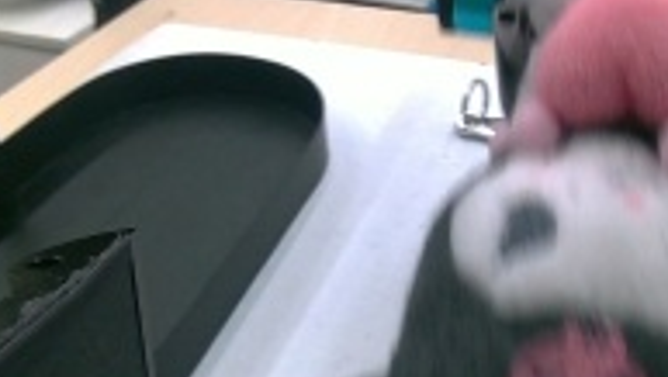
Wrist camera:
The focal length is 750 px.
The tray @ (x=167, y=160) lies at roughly forty-five centimetres from the camera.
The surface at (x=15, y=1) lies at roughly two hundred twenty-nine centimetres from the camera.
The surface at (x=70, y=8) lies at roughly two hundred twenty-three centimetres from the camera.
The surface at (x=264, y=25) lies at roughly sixty-one centimetres from the camera.
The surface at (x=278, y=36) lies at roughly fifty-nine centimetres from the camera.
